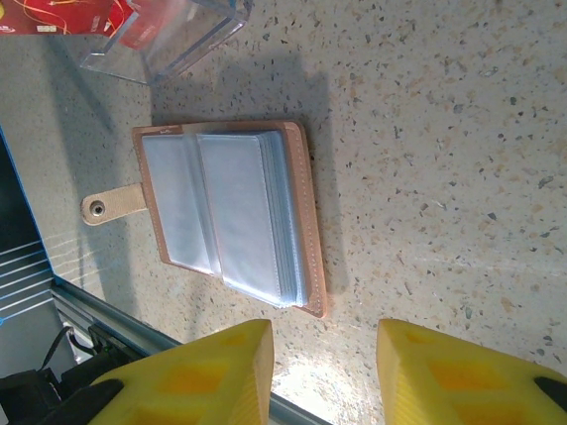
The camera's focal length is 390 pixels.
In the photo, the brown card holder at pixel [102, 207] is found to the left of the gripper.
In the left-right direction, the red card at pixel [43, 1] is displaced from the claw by 12.3 cm left.
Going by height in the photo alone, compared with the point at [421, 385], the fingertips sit higher.
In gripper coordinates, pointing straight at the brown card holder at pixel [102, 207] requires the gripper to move down.
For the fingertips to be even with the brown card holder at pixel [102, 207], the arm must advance 16.9 cm.
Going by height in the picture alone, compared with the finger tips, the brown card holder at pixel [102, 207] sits higher.
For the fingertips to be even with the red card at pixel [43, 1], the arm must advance 11.9 cm.
